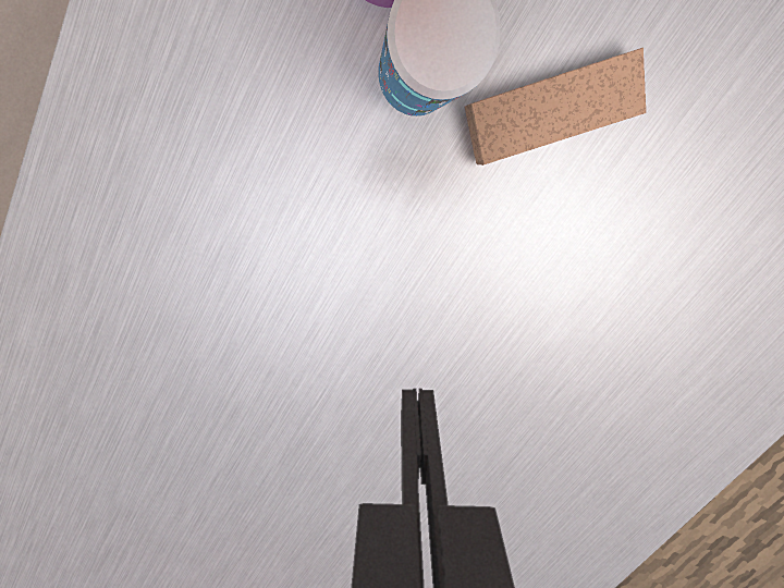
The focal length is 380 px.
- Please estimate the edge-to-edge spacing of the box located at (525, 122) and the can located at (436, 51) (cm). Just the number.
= 1.7
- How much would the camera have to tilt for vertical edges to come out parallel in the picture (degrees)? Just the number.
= 69
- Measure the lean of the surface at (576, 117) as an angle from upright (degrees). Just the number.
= 90
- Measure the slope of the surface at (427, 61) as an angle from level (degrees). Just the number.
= 0
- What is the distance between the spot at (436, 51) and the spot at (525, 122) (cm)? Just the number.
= 14.3
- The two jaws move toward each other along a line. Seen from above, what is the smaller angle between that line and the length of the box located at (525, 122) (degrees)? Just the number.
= 18
